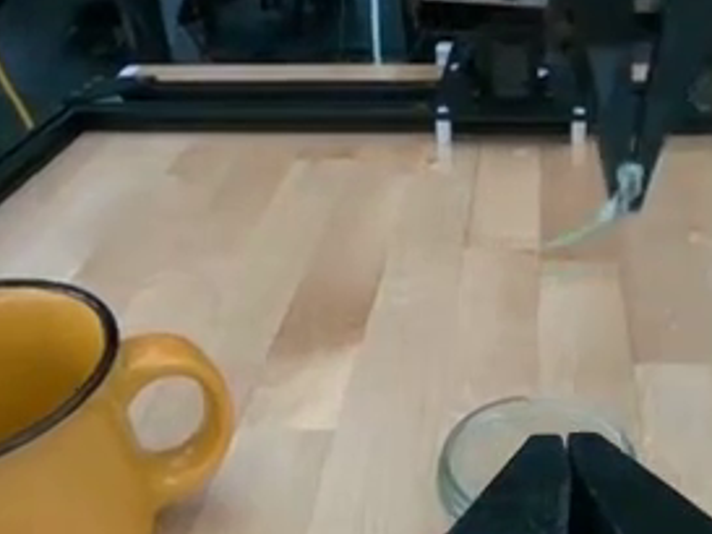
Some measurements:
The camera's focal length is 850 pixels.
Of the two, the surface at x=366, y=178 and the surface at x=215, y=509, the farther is the surface at x=366, y=178.
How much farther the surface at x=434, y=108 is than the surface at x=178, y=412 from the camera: thirty centimetres.
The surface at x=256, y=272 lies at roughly fifty-four centimetres from the camera.
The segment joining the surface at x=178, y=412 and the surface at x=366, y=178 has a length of twenty-eight centimetres.
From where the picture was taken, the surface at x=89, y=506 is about thirty centimetres away.
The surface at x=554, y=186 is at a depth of sixty-one centimetres.
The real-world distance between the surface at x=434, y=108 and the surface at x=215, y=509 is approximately forty-five centimetres.
